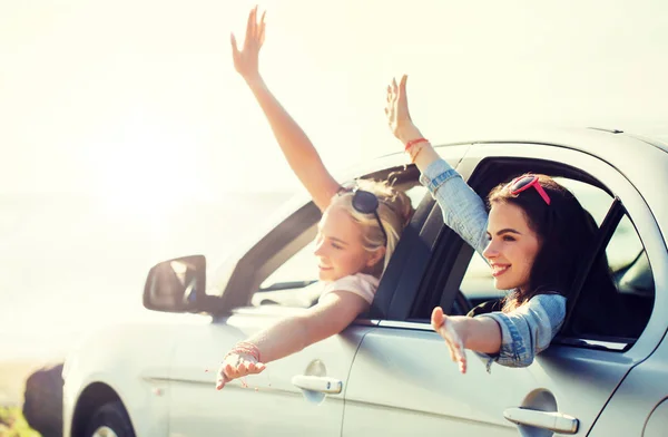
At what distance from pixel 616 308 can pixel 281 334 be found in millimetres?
915

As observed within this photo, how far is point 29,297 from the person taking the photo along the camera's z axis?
18.7m

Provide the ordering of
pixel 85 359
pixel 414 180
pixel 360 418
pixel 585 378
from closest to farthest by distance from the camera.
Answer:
1. pixel 585 378
2. pixel 360 418
3. pixel 414 180
4. pixel 85 359

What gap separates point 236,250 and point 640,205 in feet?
6.19

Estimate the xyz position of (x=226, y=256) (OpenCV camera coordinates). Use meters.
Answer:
(-0.39, 0.14, 4.17)

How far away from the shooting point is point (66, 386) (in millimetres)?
4867

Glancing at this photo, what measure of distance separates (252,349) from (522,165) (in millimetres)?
879

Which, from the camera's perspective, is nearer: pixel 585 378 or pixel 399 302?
pixel 585 378

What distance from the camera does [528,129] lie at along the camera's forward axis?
3.15 meters

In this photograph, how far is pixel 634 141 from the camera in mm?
2760

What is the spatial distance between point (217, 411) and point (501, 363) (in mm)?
1424

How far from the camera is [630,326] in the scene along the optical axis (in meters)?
2.79

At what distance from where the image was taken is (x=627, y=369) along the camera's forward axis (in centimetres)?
239

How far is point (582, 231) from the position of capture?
9.49ft

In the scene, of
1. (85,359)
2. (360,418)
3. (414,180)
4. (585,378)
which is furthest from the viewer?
(85,359)

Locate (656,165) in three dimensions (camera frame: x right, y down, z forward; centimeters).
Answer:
(72, -12, 260)

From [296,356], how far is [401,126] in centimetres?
74

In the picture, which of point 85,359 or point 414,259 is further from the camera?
point 85,359

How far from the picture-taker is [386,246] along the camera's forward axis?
356cm

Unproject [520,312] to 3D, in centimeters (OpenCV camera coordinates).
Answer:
(42, 21, 262)

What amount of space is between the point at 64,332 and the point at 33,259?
1133 centimetres

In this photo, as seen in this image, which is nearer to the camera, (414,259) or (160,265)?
(414,259)

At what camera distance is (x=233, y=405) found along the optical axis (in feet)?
12.0
